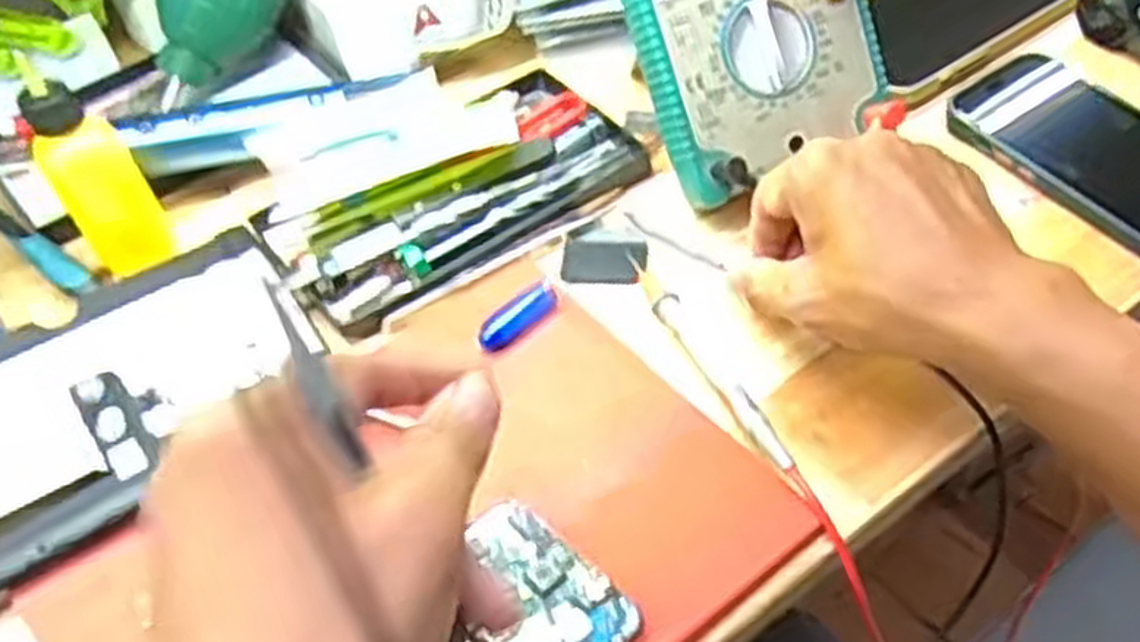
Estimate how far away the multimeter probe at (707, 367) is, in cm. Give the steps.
Opposite edges: (634, 262), (800, 486)
Actual size ≈ 11.8 cm
Apparent size = √((800 - 634)² + (486 - 262)²) = 279 px
Focal length ≈ 1090 px
Distance from the camera = focal length × actual size / apparent size = 1090 × 11.8 / 279 = 46.1 cm
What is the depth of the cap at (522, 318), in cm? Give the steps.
Opposite edges: (479, 345), (556, 291)
Actual size ≈ 4.1 cm
Apparent size = √((556 - 479)² + (345 - 291)²) = 94 px
Distance from the camera = focal length × actual size / apparent size = 1090 × 4.1 / 94 = 47.5 cm
